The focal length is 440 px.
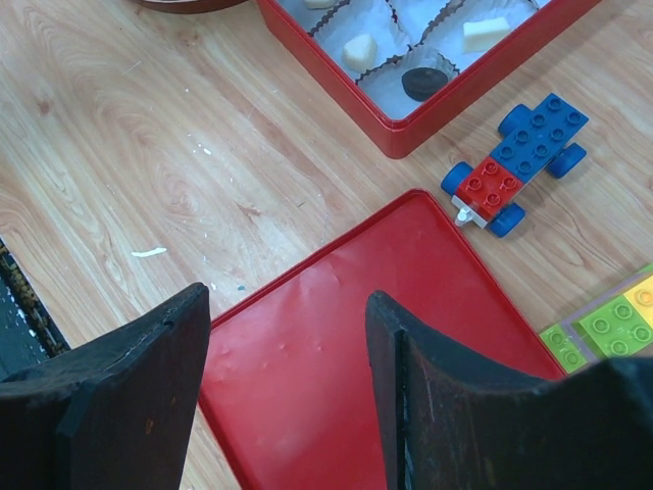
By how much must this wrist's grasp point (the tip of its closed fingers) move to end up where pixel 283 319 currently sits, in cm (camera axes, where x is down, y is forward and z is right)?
(4.3, 20.9, -2.2)

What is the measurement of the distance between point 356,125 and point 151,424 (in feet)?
1.084

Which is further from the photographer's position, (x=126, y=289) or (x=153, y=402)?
(x=126, y=289)

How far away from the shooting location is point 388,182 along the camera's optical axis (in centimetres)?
36.9

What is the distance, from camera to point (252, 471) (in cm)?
33.7

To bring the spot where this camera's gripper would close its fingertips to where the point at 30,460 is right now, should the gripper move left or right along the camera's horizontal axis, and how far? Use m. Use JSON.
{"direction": "left", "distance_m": 0.026}

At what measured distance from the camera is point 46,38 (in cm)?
45.8

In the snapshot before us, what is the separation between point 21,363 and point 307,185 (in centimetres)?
30.9

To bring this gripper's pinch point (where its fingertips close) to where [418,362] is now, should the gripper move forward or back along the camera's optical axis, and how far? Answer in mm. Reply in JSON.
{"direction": "back", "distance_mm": 66}

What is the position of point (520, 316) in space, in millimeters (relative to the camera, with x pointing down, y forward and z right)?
(52, 325, 141)

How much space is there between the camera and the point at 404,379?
89mm

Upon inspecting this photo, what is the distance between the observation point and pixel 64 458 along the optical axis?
0.060 meters

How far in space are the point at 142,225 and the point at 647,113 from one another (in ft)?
1.408

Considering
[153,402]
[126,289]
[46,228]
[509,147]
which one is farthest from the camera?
[46,228]

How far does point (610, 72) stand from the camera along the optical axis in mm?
359

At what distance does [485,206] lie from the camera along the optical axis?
0.308m

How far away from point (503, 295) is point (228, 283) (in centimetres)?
21.9

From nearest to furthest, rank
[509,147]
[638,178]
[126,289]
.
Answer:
[509,147] < [638,178] < [126,289]

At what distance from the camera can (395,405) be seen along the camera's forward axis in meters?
0.096

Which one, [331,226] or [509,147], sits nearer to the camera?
[509,147]

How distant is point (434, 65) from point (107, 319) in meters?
0.359

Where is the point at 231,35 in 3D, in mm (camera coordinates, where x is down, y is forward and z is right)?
(-205, 422, -94)

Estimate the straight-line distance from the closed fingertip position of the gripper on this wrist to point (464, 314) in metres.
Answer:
0.226

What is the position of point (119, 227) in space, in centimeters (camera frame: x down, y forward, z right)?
(-1.7, 39.8, -19.3)

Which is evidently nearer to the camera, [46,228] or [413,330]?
[413,330]

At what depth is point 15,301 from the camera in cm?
40.2

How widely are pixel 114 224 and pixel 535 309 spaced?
366 mm
